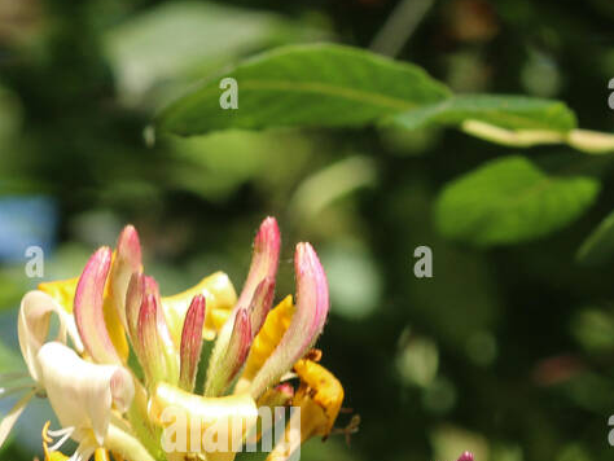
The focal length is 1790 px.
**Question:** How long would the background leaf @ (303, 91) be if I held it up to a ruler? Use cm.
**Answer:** 4.8 cm

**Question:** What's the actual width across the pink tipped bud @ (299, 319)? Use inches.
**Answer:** 0.2 in

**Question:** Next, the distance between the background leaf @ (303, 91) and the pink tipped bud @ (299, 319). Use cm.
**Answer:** 7.0 cm

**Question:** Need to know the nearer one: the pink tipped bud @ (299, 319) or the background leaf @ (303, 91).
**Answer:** The pink tipped bud

